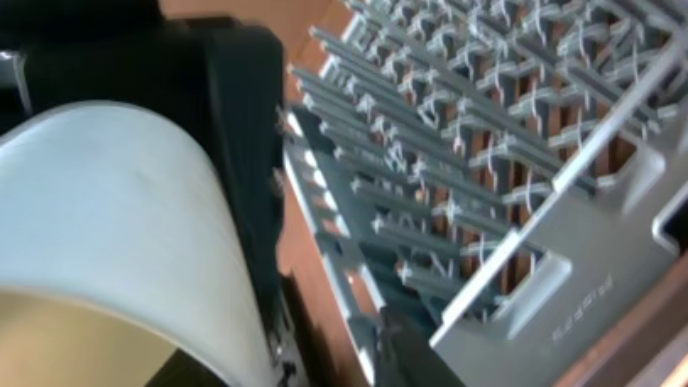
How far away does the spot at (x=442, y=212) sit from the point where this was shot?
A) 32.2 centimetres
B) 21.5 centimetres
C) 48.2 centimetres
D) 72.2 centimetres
C
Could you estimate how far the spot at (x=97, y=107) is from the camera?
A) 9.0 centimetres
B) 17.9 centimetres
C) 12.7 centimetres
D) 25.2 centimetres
C
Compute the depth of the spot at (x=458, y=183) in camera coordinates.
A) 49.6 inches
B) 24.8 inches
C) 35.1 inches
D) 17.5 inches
D
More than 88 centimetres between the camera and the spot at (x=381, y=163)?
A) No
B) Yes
A
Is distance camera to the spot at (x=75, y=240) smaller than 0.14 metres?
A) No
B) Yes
B
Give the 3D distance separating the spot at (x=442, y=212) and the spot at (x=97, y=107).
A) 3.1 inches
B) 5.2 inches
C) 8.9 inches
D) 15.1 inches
D
